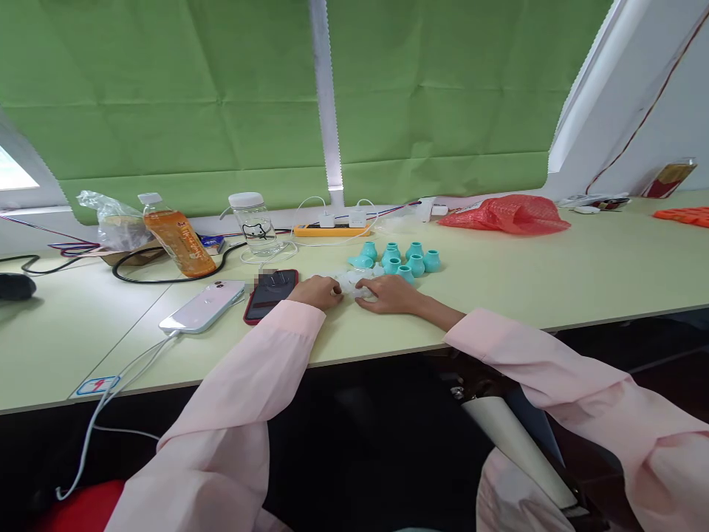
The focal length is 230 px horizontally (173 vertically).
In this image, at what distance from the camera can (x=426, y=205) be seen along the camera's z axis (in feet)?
2.371

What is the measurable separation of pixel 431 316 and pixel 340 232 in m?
0.409

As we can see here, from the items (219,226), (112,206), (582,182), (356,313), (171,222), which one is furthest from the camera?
(582,182)

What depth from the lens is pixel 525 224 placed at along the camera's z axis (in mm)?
672

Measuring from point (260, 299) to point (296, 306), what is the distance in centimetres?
12.3

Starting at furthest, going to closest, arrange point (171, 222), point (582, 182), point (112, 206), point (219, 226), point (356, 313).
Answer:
point (582, 182)
point (219, 226)
point (112, 206)
point (171, 222)
point (356, 313)

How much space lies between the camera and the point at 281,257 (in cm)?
55.4

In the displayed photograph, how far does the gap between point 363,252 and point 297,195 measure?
14.23 inches

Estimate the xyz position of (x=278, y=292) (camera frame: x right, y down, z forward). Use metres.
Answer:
(-0.135, 0.061, 0.408)

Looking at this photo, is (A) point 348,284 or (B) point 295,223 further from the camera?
(B) point 295,223

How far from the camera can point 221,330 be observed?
337 mm

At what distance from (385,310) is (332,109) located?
26.45 inches

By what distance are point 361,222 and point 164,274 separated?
49.8cm

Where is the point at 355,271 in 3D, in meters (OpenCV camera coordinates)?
(0.000, 0.014, 0.463)

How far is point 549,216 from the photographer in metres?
0.604

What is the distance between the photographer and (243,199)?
47.5 cm

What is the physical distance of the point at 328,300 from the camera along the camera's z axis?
0.340 metres

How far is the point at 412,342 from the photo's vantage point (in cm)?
31.2

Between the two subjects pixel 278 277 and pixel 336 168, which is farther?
pixel 336 168

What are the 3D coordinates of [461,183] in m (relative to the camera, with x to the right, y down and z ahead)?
(0.333, -0.342, 0.756)

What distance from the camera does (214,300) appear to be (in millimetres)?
397

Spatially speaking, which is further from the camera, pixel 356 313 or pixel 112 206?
pixel 112 206

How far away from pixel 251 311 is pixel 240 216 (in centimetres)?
28.5
